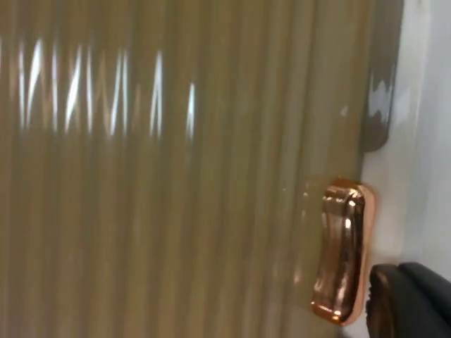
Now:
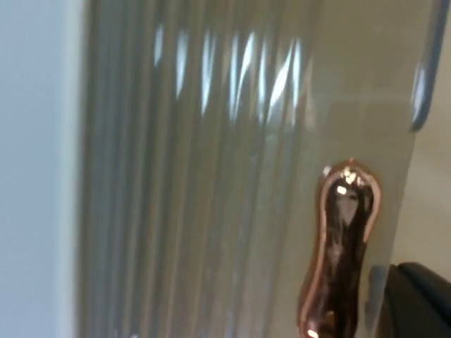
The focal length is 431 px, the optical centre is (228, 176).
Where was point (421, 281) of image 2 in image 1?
on the gripper
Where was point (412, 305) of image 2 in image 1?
on the gripper
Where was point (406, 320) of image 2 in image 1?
on the gripper
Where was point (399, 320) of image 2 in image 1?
on the gripper
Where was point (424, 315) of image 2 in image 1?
on the gripper
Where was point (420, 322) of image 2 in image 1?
on the gripper
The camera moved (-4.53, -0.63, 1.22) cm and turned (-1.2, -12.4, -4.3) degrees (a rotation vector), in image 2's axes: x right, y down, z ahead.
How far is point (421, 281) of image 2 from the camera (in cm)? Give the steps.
Match in image 1: it moves with the camera, so can't triangulate
Estimated depth: about 10.5 cm
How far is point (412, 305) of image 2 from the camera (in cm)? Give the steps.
Match in image 1: it moves with the camera, so can't triangulate
Estimated depth: about 9.3 cm
